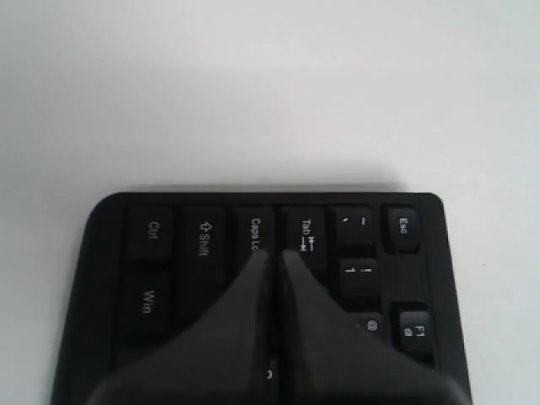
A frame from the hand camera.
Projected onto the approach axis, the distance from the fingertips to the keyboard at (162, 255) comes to 30 mm.
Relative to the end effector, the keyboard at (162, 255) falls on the left.
